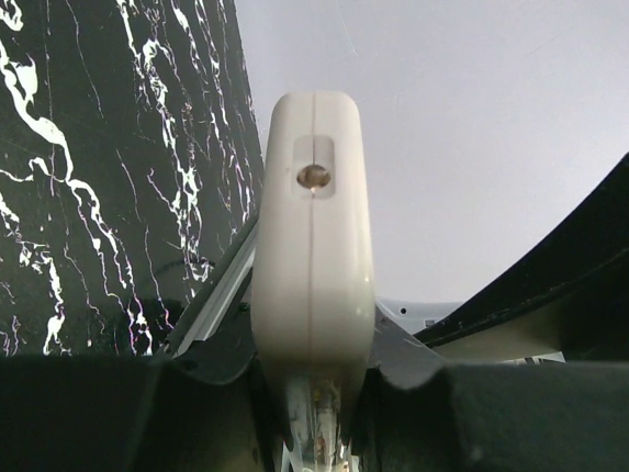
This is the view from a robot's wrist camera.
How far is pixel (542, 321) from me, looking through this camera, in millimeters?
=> 137 millimeters.
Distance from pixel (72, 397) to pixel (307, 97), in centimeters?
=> 6.7 centimeters.
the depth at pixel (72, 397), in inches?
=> 1.3 inches.
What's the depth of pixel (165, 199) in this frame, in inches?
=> 13.9 inches.
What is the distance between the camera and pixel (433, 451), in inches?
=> 1.6 inches.
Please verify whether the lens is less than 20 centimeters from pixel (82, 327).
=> No.
